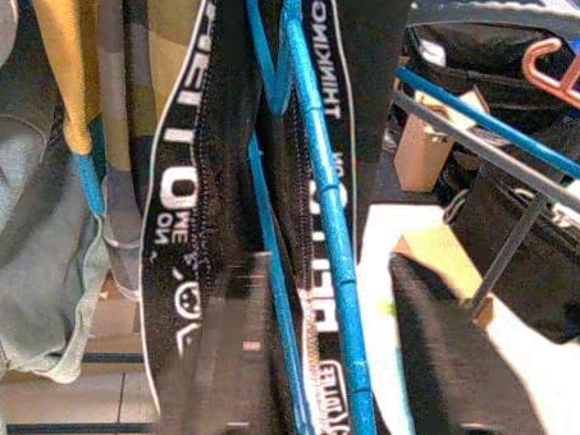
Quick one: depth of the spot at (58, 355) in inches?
15.0 inches.

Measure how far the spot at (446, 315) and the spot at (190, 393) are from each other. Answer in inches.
1.7 inches.

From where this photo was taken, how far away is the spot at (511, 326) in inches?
43.6 inches.

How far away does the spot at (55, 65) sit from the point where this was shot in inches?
8.8 inches.

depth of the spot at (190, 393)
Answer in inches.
2.9 inches.

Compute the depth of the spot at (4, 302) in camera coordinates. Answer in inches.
12.7 inches.

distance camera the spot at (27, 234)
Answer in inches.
12.5 inches.

